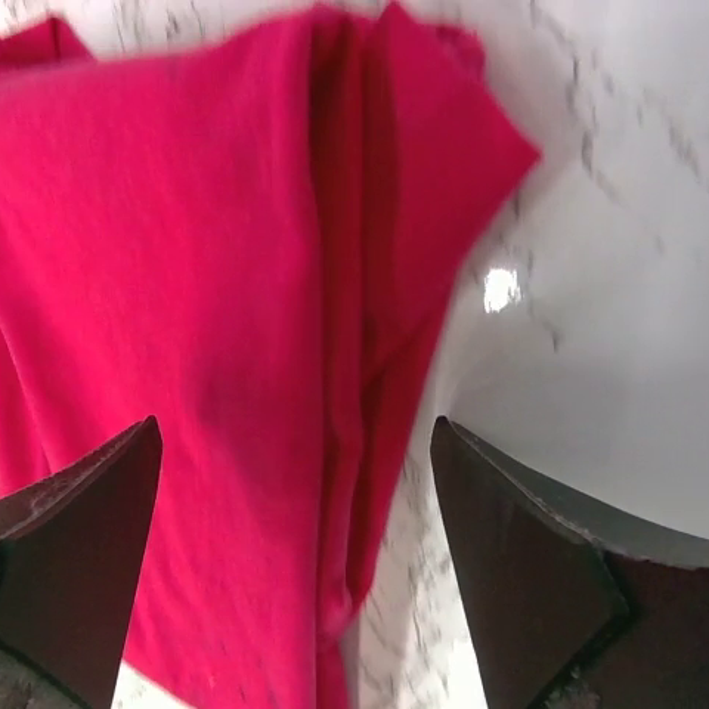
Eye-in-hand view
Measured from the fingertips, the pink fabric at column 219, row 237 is 2 inches away.
